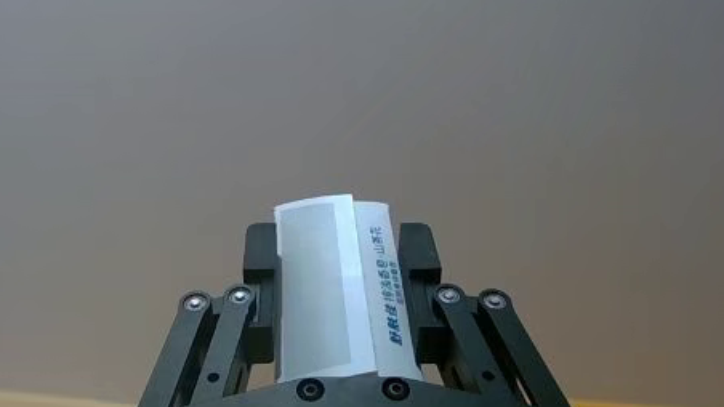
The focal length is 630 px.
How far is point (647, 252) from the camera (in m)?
0.34
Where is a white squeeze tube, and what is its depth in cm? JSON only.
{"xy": [343, 322], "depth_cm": 14.9}
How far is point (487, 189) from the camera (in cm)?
35.1
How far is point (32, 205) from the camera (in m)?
0.43
